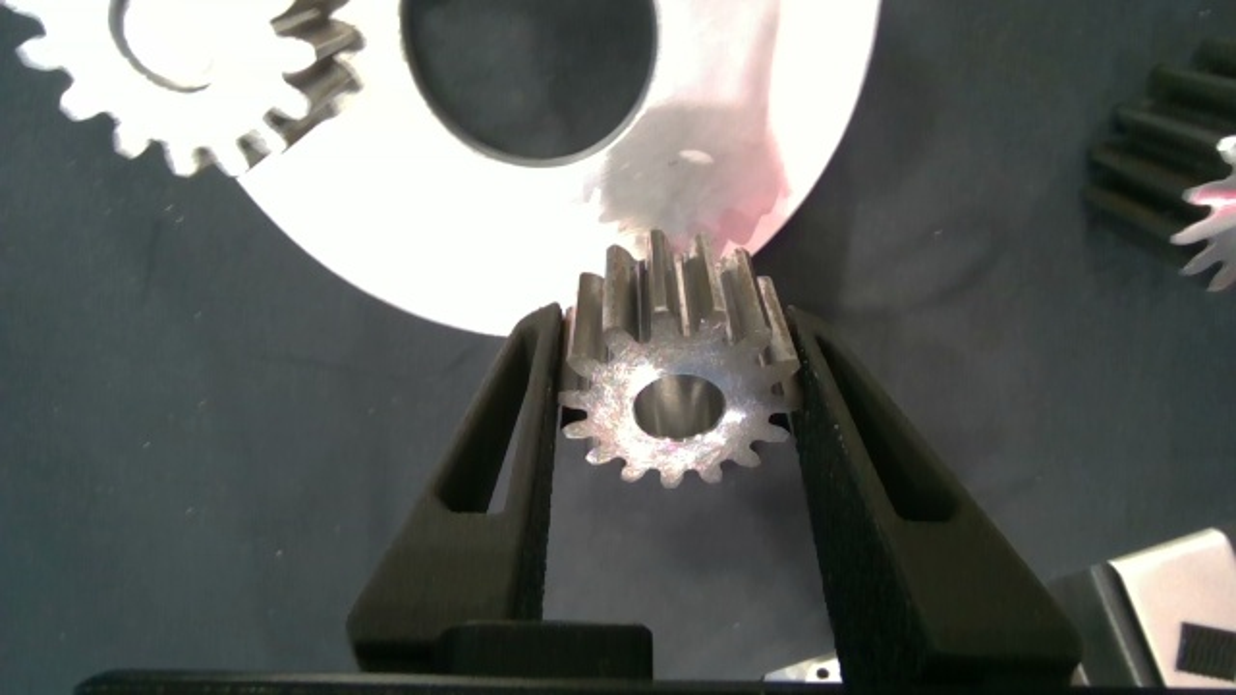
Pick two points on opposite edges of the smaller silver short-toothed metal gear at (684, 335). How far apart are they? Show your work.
Real size ≈ 4.9 cm
Opposite edges: (670, 487), (693, 239)
Size in pixels = √((693 - 670)² + (487 - 239)²) = 249 px
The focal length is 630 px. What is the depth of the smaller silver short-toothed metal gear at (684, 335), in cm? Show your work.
Depth = focal length × real size / size in pixels = 630 × 4.9 / 249 = 12.4 cm
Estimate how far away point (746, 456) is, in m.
0.120
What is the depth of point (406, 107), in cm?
12.7
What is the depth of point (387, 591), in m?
0.067
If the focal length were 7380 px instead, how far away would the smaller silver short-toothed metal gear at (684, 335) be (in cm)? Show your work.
Depth = focal length × real size / size in pixels = 7380 × 4.9 / 249 = 145.2 cm
